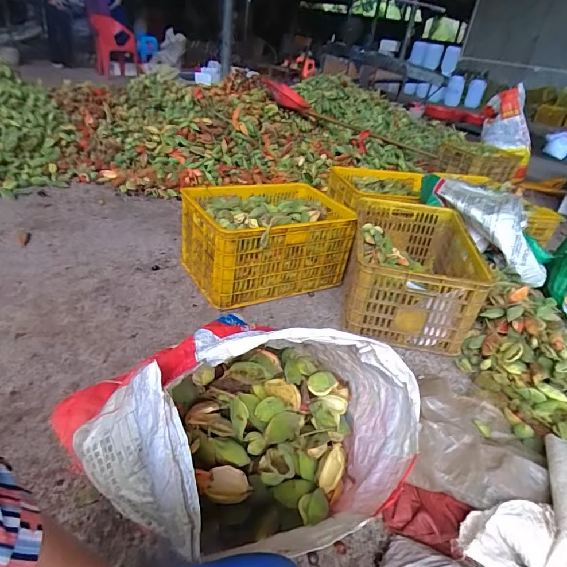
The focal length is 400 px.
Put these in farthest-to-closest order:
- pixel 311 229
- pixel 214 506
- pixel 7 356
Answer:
pixel 311 229
pixel 7 356
pixel 214 506

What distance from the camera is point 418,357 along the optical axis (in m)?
1.38

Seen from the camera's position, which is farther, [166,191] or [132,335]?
[166,191]

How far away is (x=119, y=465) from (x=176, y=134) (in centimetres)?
238.7

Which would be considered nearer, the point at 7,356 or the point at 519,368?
the point at 7,356

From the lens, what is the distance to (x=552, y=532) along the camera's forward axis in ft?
2.52

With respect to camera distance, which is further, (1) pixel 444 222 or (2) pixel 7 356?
(1) pixel 444 222

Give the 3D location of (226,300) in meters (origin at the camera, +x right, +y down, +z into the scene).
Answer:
(-0.209, 0.062, 1.463)

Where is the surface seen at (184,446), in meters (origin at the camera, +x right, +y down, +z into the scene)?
(-0.130, 0.214, 0.526)

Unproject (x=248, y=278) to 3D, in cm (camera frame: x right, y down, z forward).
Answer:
(-12.6, -1.8, 145.3)

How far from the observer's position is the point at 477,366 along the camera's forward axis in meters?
1.37

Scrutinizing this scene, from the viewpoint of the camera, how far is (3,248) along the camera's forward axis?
1.65 metres

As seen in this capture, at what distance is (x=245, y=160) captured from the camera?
266.8 centimetres

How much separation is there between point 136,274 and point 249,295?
0.48 metres

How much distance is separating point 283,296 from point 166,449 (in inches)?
42.35

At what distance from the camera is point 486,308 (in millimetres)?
1395

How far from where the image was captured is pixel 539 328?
4.244ft

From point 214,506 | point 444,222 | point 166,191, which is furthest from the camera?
point 166,191

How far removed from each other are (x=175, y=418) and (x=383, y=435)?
35.5 centimetres

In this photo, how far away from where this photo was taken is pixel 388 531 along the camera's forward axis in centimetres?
85.2

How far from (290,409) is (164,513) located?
25.7cm

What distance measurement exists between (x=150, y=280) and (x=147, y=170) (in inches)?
47.12

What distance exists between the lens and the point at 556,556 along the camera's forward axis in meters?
0.75
